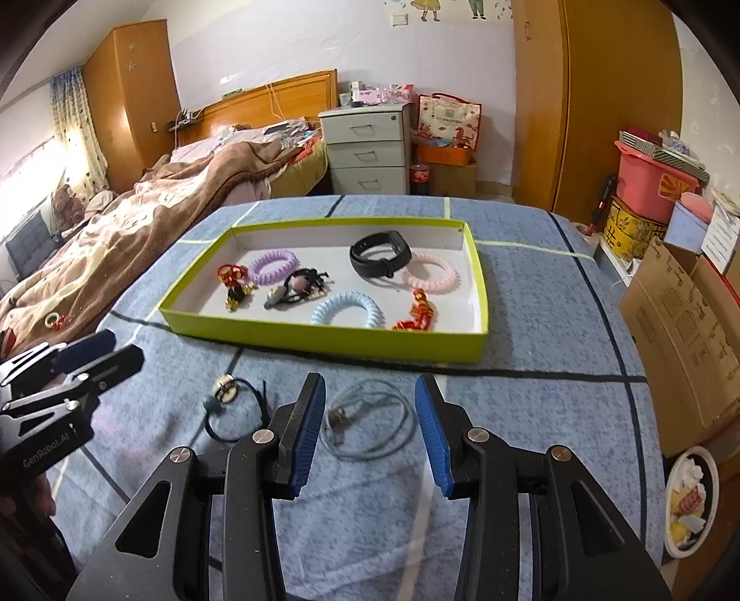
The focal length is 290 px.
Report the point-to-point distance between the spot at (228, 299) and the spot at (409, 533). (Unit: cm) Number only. 23.6
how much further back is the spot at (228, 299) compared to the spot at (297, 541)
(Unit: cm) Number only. 13.2
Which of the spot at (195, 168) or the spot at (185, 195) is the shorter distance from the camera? spot at (185, 195)
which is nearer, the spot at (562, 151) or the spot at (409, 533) spot at (409, 533)
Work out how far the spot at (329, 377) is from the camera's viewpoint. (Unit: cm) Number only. 18.8
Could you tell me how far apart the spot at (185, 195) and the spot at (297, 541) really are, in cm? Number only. 113.6
